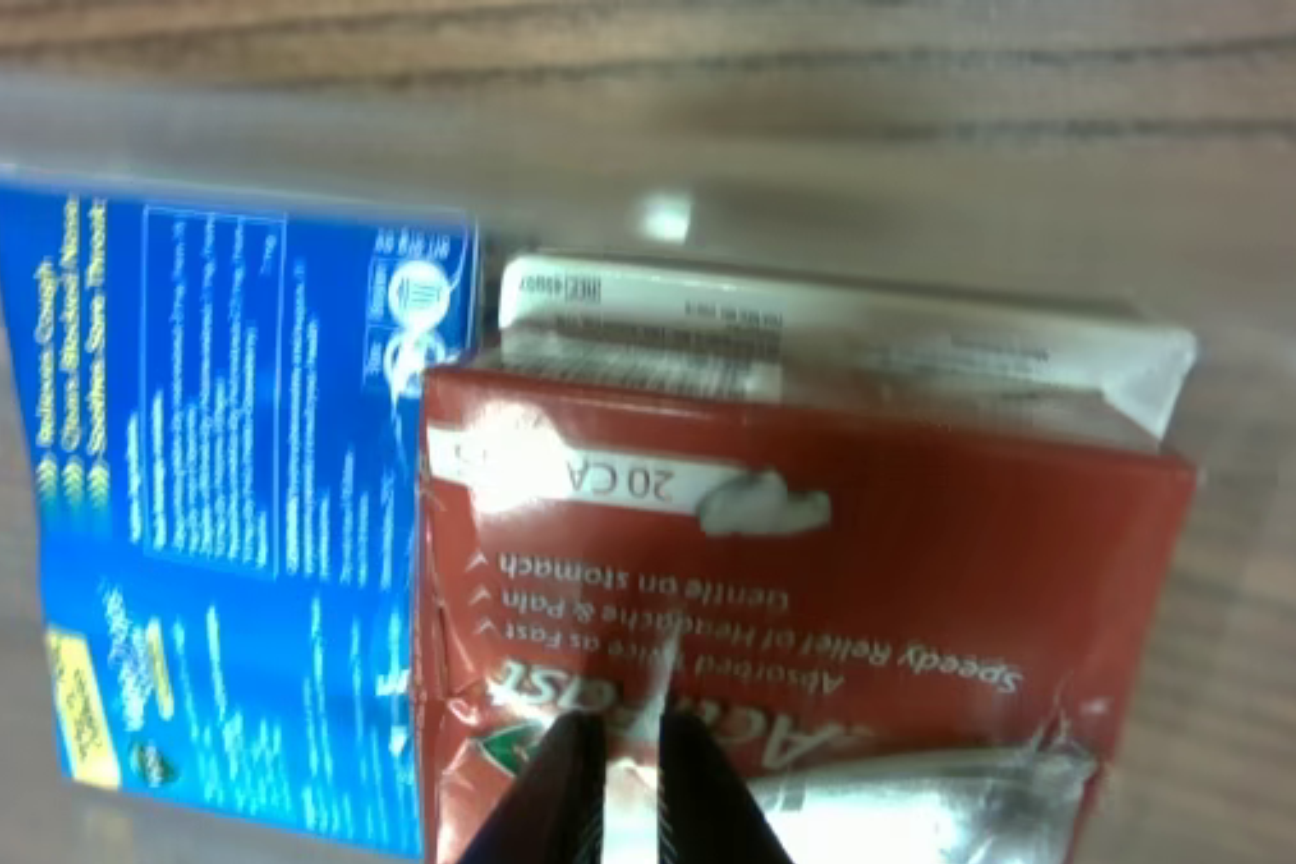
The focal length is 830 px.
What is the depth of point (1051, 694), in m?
0.087
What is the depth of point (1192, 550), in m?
0.134
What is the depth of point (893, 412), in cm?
8.4
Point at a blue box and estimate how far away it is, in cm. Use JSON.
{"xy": [226, 486], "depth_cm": 12.7}
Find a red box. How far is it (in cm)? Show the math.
Position in the image: (832, 563)
Edges: (423, 558), (1149, 625)
Size in the image = sqrt((1149 - 423)**2 + (625 - 558)**2) = 729 px
Physical size ~ 7.7 cm
Distance = focal length * physical size / size in the image = 830 * 7.7 / 729 = 8.8 cm
